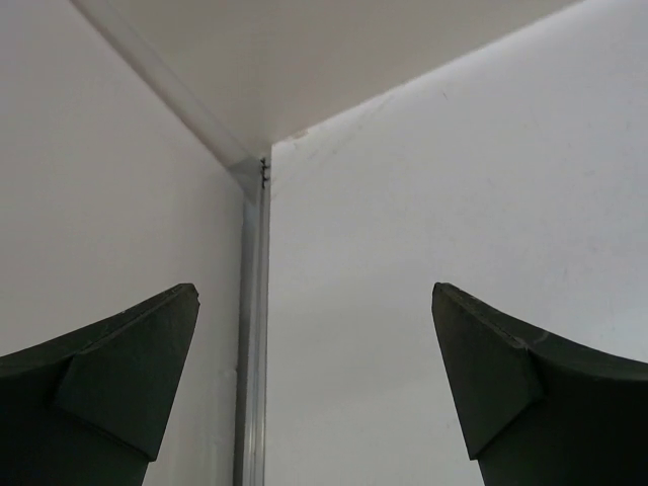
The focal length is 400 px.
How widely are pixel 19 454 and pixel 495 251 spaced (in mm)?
414

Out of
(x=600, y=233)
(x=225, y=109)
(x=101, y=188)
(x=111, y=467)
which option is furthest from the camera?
(x=225, y=109)

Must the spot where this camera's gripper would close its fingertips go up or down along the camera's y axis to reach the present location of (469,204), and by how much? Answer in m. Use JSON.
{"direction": "up", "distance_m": 0.067}

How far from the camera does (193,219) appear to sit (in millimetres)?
585

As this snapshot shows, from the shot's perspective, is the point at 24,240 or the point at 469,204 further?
the point at 469,204

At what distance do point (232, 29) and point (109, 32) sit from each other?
0.527 ft

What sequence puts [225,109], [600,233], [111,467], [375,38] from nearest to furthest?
[111,467] < [600,233] < [375,38] < [225,109]

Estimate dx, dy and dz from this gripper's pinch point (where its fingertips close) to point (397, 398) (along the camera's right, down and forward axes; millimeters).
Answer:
(75, 130, 235)

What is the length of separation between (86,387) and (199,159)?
61.7 cm

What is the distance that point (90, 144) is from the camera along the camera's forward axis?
444 mm

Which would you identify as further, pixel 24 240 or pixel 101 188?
pixel 101 188

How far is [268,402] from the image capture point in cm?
44.9

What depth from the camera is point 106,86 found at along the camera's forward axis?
0.499 metres

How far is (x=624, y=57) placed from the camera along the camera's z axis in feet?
1.483

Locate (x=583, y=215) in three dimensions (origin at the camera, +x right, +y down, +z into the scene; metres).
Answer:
(0.253, -0.033, 0.386)

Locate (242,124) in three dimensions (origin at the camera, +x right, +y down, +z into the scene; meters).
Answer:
(-0.141, -0.208, 0.660)

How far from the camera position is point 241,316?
604 millimetres

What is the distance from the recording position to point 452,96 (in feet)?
1.805

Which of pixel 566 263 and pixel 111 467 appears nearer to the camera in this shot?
pixel 111 467

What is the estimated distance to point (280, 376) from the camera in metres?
0.459

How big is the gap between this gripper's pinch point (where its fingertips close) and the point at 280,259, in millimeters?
405

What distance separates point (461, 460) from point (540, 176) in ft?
0.982

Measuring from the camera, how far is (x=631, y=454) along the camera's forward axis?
5.6cm

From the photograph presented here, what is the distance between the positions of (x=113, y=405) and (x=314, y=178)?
52.9 centimetres

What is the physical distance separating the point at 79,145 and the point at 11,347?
0.228 metres

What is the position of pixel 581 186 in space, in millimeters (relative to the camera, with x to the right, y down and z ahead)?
(261, -63, 401)

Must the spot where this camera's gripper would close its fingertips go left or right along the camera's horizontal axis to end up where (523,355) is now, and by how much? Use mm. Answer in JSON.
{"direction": "right", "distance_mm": 46}
